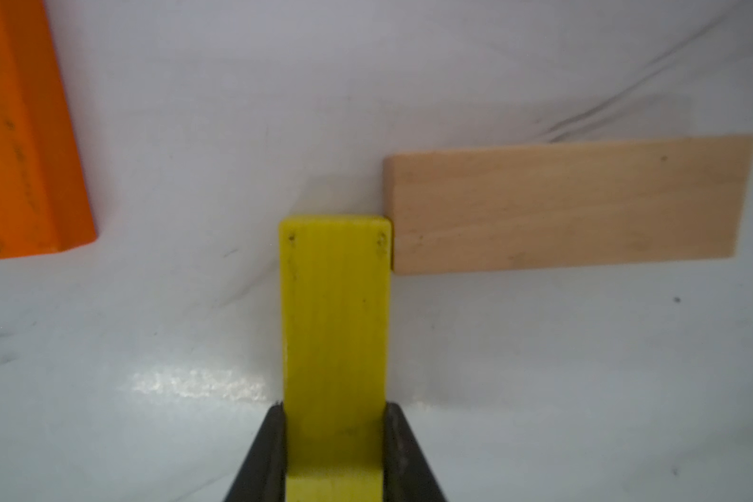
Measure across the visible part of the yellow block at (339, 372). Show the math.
Actual size ≈ 2.6 cm
Edge pixels: (284, 374), (385, 372)
Size in the image = √((385 − 284)² + (374 − 372)²) = 101 px
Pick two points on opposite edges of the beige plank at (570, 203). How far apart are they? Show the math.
Actual size ≈ 2.9 cm
Edge pixels: (568, 144), (574, 265)
Size in the image = √((574 − 568)² + (265 − 144)²) = 121 px
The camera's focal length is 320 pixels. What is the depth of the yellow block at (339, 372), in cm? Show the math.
Depth = focal length × actual size / size in the image = 320 × 2.6 / 101 = 8.2 cm
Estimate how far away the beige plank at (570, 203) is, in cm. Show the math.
Depth = focal length × actual size / size in the image = 320 × 2.9 / 121 = 7.7 cm
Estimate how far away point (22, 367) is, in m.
0.097
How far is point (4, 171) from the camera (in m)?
0.074
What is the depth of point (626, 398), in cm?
10.4
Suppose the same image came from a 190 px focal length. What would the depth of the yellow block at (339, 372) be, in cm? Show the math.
Depth = focal length × actual size / size in the image = 190 × 2.6 / 101 = 4.9 cm
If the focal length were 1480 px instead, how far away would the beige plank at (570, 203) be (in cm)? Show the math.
Depth = focal length × actual size / size in the image = 1480 × 2.9 / 121 = 35.5 cm
